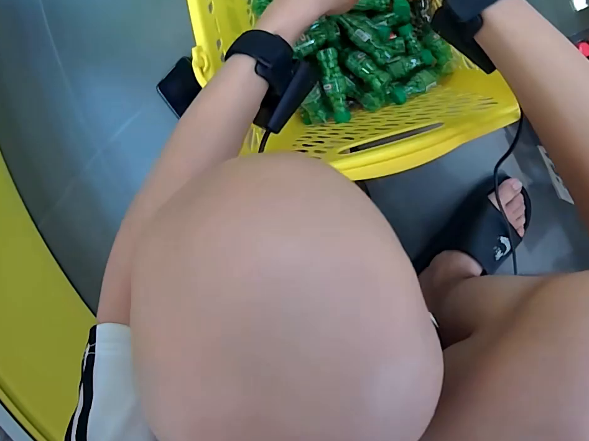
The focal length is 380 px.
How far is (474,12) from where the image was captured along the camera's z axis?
0.646 ft

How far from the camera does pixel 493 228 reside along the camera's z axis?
0.51 meters

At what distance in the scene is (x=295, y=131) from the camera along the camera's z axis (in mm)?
504

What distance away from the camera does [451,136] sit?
1.043 feet

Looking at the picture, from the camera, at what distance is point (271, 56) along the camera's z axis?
0.26 m

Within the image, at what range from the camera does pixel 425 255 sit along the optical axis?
583mm
